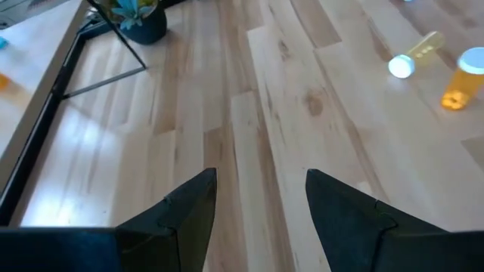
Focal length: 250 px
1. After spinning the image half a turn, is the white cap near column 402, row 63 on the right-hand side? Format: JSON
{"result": "no"}
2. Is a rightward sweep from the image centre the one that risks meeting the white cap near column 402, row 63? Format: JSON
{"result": "yes"}
